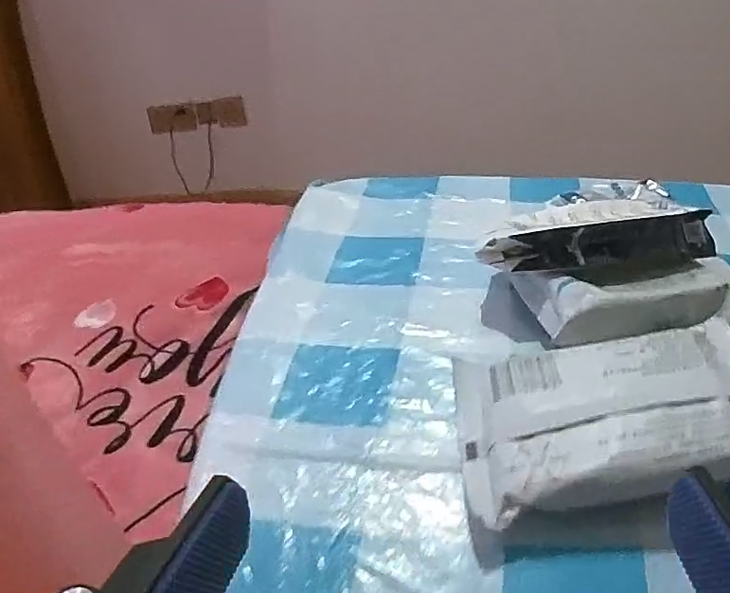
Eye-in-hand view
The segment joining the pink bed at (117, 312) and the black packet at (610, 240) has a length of 18.9 in.
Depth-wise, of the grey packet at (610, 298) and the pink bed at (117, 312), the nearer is the grey packet.
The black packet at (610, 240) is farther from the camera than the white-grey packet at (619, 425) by 3.8 in.
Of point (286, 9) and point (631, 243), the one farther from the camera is point (286, 9).
